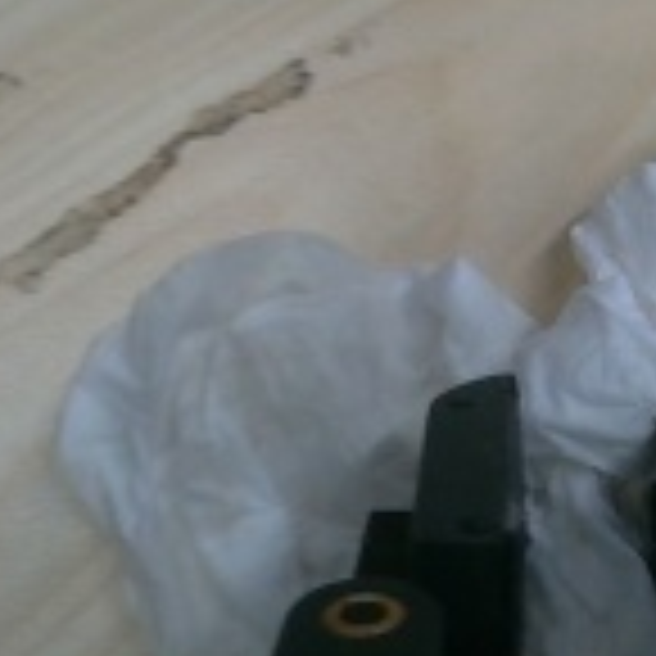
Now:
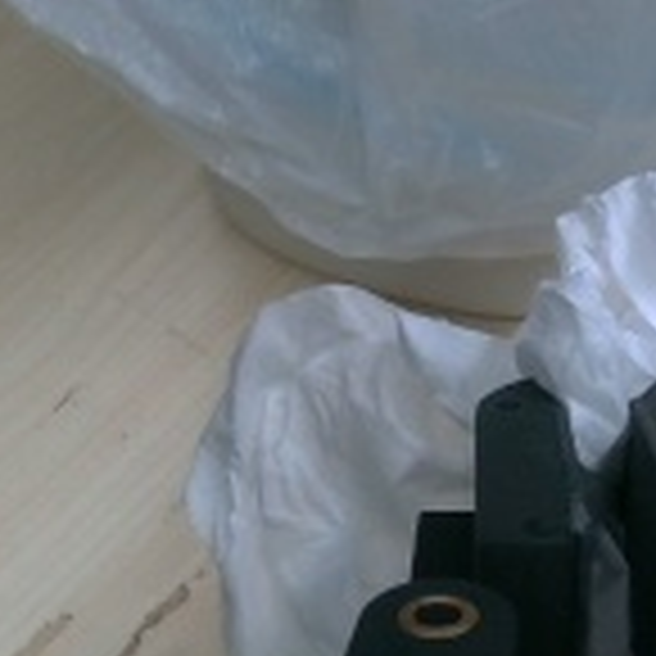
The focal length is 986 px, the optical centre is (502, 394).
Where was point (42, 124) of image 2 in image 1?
out of view
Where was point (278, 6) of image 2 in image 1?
out of view
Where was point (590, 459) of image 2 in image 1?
moved
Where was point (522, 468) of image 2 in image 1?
on the gripper
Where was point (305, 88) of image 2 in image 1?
out of view
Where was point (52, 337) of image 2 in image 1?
out of view
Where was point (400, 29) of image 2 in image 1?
out of view
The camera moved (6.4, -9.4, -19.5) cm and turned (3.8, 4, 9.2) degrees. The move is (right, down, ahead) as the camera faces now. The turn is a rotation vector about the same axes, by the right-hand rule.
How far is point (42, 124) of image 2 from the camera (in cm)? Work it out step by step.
Match in image 1: out of view, so can't triangulate
Estimated depth: about 39.8 cm
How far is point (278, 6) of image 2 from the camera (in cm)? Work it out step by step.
Match in image 1: out of view, so can't triangulate
Estimated depth: about 22.9 cm
